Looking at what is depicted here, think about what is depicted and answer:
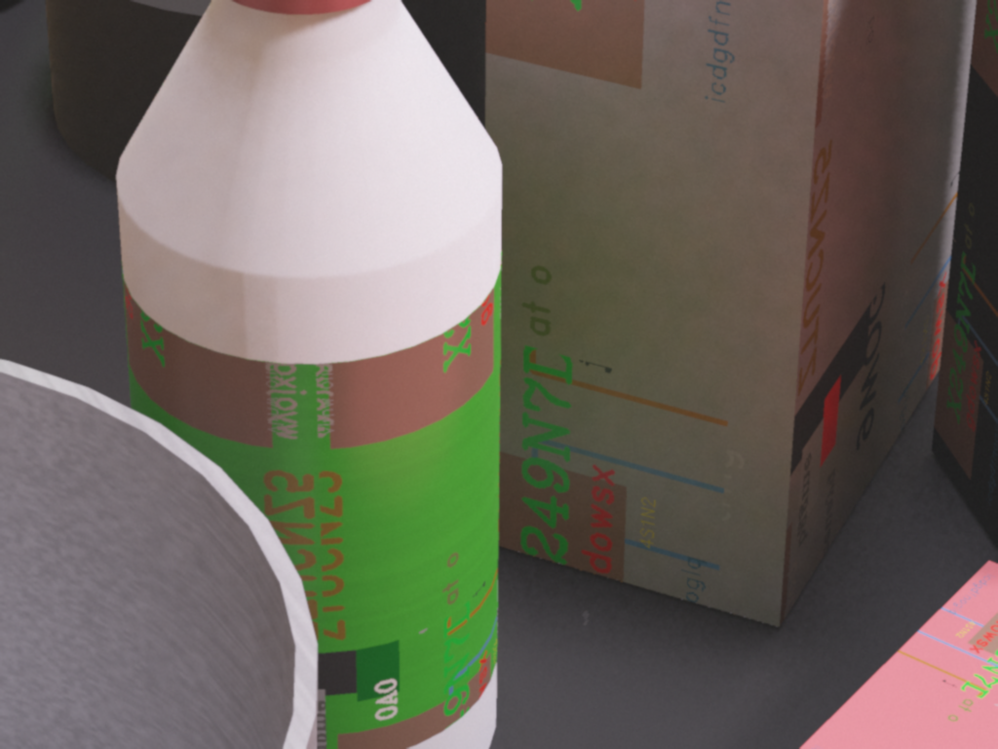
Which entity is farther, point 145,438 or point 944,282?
point 944,282

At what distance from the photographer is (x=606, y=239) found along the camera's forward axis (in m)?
0.597

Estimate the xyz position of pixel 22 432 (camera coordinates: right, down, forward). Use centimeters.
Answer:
(-7.4, 0.9, 53.2)

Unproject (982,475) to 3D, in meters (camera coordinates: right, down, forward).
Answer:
(0.092, 0.019, 0.648)

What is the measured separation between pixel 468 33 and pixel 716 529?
168mm

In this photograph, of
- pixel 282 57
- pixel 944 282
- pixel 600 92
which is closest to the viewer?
pixel 282 57

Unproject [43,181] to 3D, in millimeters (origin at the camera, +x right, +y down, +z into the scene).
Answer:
(-100, -42, 753)

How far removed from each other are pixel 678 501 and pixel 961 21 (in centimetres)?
10.6

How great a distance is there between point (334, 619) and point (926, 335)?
0.171 metres

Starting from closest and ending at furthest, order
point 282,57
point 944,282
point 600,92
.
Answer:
1. point 282,57
2. point 600,92
3. point 944,282

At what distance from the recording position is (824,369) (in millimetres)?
611

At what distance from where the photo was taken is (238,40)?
20.36 inches

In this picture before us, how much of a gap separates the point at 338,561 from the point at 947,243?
0.178 metres

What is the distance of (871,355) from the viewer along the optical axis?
0.640 m

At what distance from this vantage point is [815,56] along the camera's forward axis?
1.834ft

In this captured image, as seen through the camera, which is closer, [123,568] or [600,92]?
[123,568]

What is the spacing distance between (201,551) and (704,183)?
0.392 ft

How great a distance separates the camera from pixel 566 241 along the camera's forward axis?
23.67 inches

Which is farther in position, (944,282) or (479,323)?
(944,282)

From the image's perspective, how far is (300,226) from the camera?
51.7 cm

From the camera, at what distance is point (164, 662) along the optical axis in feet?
1.762

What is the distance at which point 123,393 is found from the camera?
68.8 cm

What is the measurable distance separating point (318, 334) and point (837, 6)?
106 millimetres
